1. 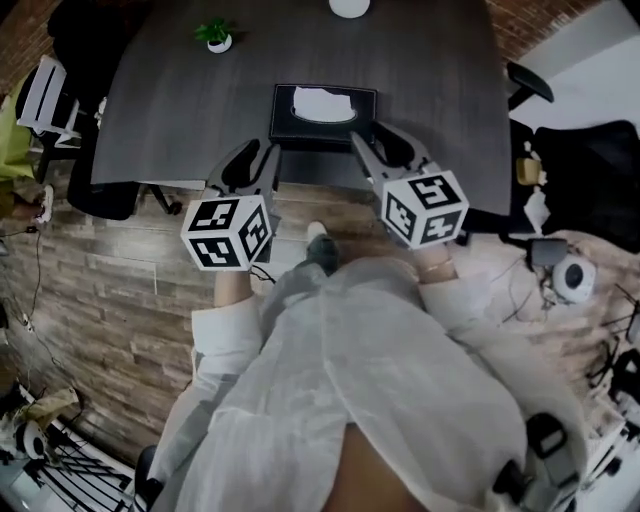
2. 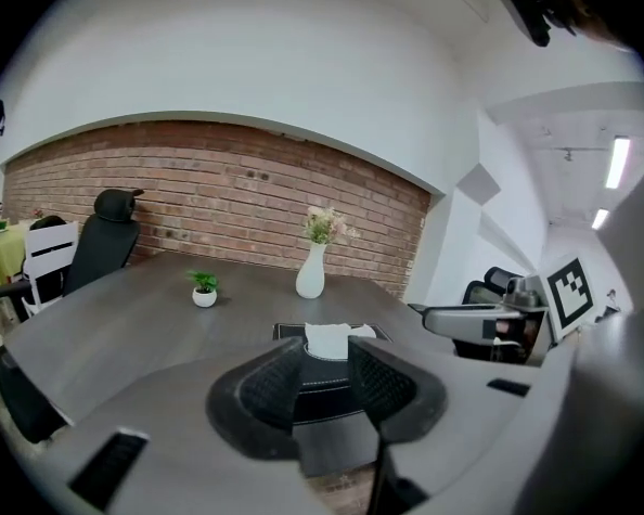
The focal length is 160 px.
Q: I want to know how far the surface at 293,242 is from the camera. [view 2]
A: 83.6cm
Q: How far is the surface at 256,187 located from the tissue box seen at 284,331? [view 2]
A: 71.7cm
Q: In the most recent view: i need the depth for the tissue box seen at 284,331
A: 23.8cm
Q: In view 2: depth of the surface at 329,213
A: 51.5cm
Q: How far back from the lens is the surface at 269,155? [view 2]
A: 70.5cm
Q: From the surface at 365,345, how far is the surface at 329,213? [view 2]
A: 47.5cm
